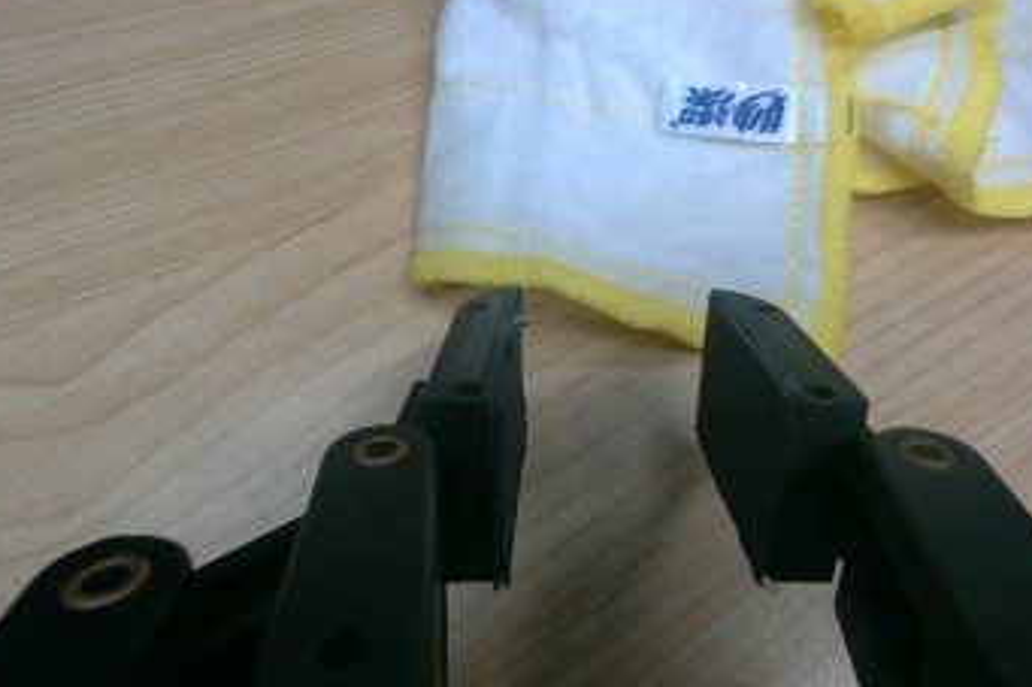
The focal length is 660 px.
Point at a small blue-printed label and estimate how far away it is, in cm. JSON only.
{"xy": [739, 110], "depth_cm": 13.6}
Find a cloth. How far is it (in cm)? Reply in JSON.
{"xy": [646, 170], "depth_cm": 13.1}
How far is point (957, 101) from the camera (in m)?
0.131
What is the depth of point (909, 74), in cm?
13.4
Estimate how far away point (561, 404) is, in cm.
11.6
